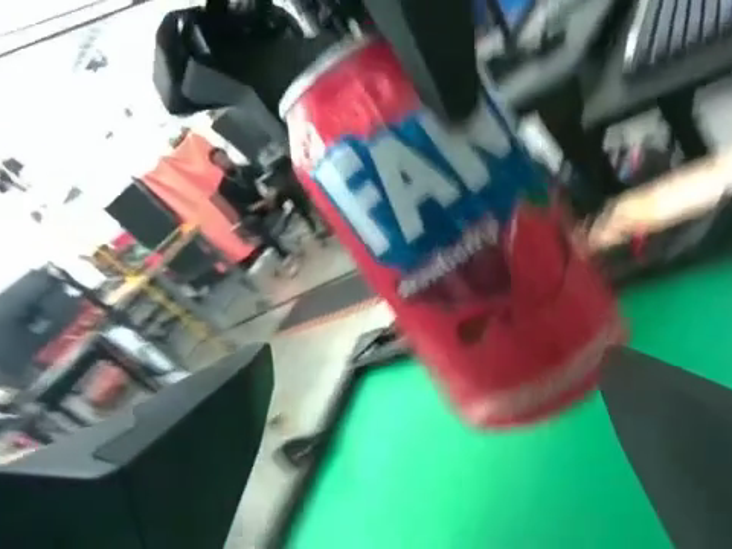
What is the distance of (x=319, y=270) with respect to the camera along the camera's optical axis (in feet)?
14.36

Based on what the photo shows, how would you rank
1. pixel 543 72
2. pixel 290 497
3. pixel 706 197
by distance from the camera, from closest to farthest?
pixel 706 197 → pixel 290 497 → pixel 543 72

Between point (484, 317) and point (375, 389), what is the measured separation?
56.7cm

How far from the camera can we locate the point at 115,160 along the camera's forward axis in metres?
5.18

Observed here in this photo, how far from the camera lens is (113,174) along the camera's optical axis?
5179mm

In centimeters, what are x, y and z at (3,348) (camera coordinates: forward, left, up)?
(275.0, 195.2, -40.0)

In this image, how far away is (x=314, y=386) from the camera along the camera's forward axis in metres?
2.85

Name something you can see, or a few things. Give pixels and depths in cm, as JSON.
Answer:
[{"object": "held can", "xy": [458, 229], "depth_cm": 13.1}]

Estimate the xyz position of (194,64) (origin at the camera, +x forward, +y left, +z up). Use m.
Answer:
(0.173, 0.059, 0.072)

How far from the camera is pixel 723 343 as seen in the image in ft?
1.24

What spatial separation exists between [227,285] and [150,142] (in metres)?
1.71

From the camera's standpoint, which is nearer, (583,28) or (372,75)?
(372,75)

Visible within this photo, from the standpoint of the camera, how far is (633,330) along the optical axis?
1.488ft

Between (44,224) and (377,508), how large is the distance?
5.50 meters

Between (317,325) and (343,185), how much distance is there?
3.42 meters

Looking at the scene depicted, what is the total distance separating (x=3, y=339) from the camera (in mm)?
2773

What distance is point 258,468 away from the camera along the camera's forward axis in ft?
8.47

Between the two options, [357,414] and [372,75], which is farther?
[357,414]
